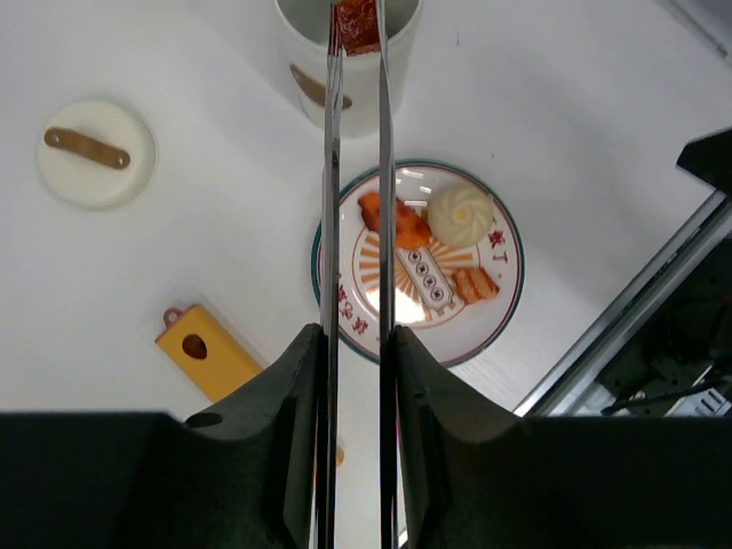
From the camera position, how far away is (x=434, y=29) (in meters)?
0.450

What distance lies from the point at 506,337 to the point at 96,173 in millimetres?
421

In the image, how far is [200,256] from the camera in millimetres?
435

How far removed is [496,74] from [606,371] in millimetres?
315

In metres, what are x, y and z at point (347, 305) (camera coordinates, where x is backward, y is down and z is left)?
(-0.425, 0.026, 0.020)

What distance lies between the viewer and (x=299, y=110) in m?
0.443

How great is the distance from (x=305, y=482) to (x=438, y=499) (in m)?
0.035

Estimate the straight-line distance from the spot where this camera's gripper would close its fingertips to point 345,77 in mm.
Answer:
235

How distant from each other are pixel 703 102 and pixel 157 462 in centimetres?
58.5

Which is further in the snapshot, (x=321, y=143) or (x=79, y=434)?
(x=321, y=143)

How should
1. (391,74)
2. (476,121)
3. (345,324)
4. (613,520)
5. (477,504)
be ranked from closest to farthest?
(613,520)
(477,504)
(391,74)
(345,324)
(476,121)

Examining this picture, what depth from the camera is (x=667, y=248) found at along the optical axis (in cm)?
44.4

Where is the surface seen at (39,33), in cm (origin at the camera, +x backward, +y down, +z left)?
(-44.3, -24.6, 32.9)

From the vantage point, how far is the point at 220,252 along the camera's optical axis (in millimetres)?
436

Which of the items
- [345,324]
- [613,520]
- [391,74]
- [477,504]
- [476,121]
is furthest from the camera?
[476,121]

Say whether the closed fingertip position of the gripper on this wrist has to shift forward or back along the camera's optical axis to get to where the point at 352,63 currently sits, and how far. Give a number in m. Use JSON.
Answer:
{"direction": "forward", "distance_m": 0.149}

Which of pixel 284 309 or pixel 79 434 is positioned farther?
pixel 284 309

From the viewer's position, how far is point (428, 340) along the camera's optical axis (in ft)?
1.404

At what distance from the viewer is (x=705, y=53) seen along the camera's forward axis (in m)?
0.454

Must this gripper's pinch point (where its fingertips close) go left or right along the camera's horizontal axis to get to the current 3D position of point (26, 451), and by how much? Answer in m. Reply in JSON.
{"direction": "left", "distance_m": 0.023}

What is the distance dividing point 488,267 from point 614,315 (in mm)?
139

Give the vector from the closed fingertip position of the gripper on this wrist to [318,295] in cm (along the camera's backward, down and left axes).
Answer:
(-28.2, -0.3, 4.6)

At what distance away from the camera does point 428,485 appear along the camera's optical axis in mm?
74

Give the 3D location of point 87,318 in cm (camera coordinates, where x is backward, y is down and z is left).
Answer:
(-43.0, 3.9, 27.3)

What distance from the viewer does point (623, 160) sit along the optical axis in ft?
1.466

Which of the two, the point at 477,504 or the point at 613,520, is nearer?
the point at 613,520

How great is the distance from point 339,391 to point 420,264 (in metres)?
0.146
